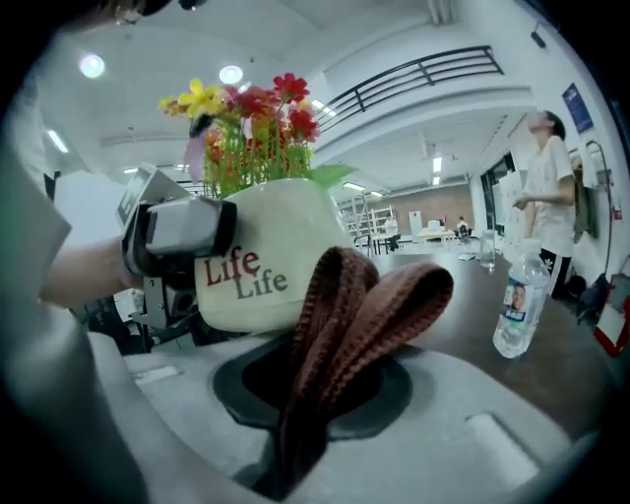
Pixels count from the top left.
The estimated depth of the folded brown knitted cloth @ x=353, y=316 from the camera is 2.6 inches.
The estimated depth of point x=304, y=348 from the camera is 2.8 inches.
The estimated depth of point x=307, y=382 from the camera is 2.4 inches.
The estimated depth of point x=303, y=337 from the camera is 2.9 inches.
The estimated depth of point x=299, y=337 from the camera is 2.9 inches.
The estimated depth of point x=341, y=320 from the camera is 2.6 inches.
